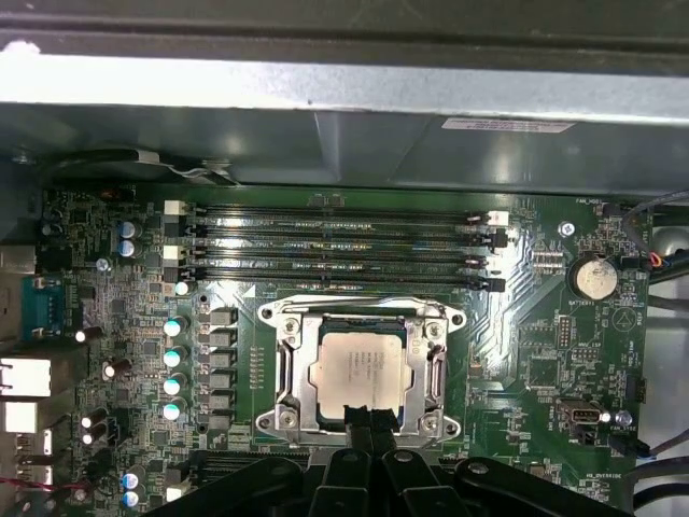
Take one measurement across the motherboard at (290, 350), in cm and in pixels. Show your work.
Physical size ≈ 28.6 cm
Opposite edges: (79, 350), (643, 350)
Size in pixels = 643 − 79 = 564 px
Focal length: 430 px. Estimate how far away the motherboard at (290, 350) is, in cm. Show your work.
Distance from the camera = focal length × physical size / size in pixels = 430 × 28.6 / 564 = 21.8 cm
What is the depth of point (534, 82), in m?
0.06
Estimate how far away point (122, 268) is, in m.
0.21
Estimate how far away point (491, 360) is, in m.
0.22
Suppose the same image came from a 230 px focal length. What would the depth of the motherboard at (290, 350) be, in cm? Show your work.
Distance from the camera = focal length × physical size / size in pixels = 230 × 28.6 / 564 = 11.7 cm
